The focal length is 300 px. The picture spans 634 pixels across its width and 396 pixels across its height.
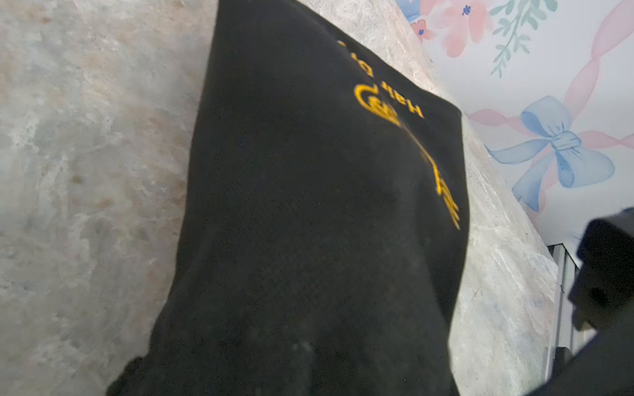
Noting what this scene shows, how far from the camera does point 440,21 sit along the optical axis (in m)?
0.533

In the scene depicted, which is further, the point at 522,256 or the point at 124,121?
the point at 522,256

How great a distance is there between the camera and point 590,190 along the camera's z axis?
0.525m

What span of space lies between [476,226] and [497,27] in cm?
30.1

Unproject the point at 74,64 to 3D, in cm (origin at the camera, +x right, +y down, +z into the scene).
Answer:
(-13.9, -7.2, 15.6)

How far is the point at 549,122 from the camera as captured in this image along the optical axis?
1.693 feet

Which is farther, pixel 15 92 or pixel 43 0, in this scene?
pixel 43 0

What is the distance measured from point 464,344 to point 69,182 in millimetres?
337

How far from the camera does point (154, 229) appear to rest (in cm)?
15.6

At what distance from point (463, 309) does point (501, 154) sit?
34.5cm

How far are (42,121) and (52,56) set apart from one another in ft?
0.130

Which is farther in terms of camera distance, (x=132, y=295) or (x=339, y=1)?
(x=339, y=1)

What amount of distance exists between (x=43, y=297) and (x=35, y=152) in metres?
0.066

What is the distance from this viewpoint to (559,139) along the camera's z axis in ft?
1.700

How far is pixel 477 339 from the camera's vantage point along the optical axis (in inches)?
12.66

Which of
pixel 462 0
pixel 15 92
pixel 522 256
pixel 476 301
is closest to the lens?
pixel 15 92

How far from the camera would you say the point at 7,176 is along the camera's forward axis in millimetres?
122

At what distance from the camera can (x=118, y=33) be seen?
0.589ft

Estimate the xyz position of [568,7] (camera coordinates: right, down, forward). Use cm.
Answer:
(32.8, -23.8, 45.1)

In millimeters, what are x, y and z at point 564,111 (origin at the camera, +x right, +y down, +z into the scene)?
(358, -120, 501)

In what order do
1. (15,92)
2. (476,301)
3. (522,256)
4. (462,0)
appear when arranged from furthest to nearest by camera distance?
(462,0)
(522,256)
(476,301)
(15,92)

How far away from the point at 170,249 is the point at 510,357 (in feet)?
1.188

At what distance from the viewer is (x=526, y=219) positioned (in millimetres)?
512
